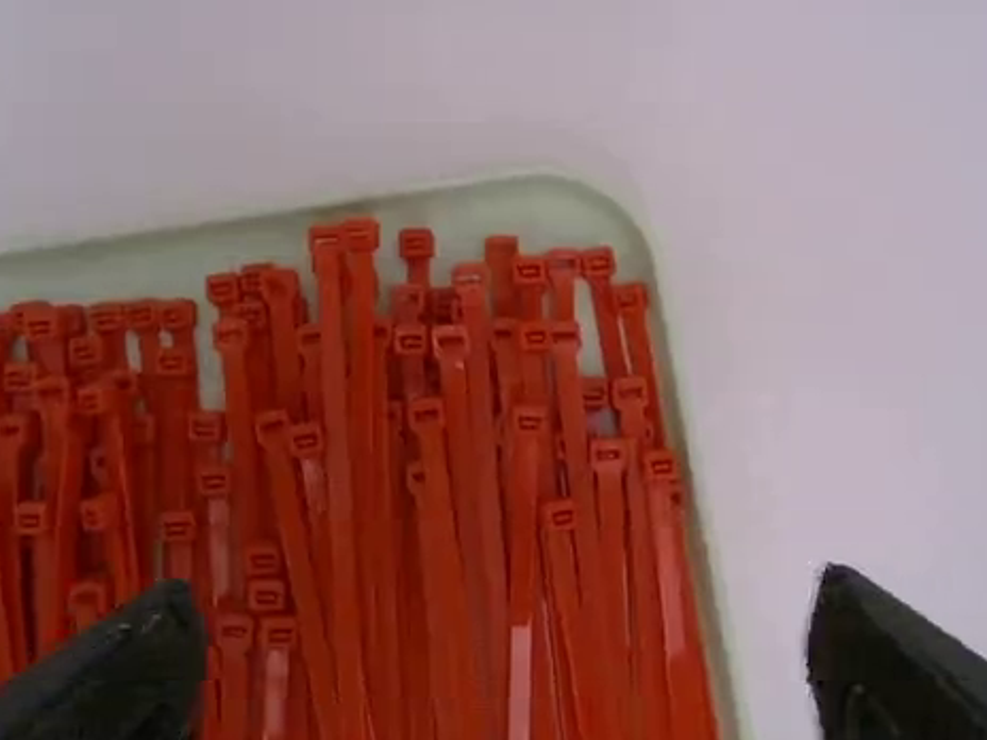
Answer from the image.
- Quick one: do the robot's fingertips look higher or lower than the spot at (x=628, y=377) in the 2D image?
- In the 2D image, the robot's fingertips appear lower than the spot at (x=628, y=377).
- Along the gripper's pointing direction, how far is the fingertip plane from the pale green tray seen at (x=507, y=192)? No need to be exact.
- To be level with the pale green tray seen at (x=507, y=192), the gripper must still advance 6in.
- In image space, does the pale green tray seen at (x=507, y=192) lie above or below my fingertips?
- In the picture, the pale green tray seen at (x=507, y=192) is above the fingertips.
